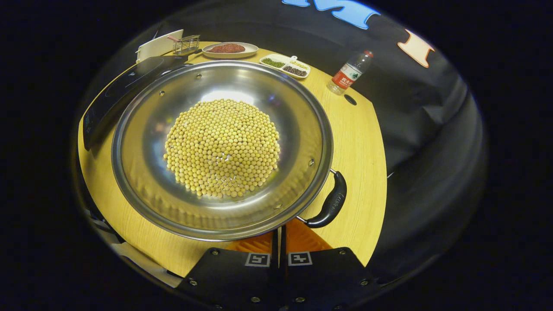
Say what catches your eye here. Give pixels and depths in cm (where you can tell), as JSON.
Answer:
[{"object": "shallow polished steel pot", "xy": [222, 149]}, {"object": "pale wooden round table", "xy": [358, 143], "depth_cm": 29.9}, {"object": "black glass induction cooktop", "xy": [125, 86]}]

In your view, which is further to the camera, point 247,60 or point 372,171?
point 247,60

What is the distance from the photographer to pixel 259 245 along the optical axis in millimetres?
81

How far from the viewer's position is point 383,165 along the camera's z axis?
11.75 inches

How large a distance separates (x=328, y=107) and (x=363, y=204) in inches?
11.03

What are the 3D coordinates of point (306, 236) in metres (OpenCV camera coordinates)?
(0.024, 0.070, 0.094)

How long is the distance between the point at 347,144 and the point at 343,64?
41.8cm

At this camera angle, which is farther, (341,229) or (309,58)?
(309,58)

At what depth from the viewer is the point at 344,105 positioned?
0.363m

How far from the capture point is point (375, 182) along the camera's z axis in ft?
0.851

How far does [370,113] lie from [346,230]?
45.7 centimetres

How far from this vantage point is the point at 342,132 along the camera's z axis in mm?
295

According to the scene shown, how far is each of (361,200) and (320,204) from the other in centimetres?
10.7

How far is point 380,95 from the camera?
417 mm

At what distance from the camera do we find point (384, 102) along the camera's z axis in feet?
1.408

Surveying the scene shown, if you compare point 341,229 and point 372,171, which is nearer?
point 341,229

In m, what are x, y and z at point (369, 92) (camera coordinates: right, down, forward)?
(0.396, -0.325, 0.435)

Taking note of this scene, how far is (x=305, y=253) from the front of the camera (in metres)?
0.065
